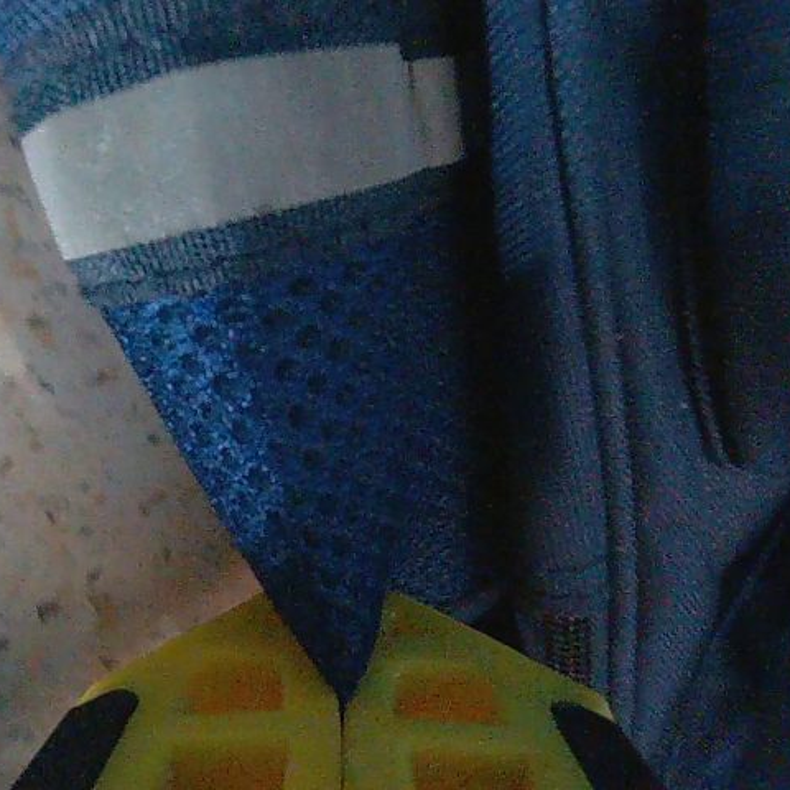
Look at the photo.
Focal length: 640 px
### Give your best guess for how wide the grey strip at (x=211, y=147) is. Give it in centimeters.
Probably around 1.2 centimeters.

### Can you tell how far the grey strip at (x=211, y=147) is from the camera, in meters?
It's roughly 0.053 meters from the lens.

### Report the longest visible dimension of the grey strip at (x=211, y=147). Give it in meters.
Around 0.044 meters long.

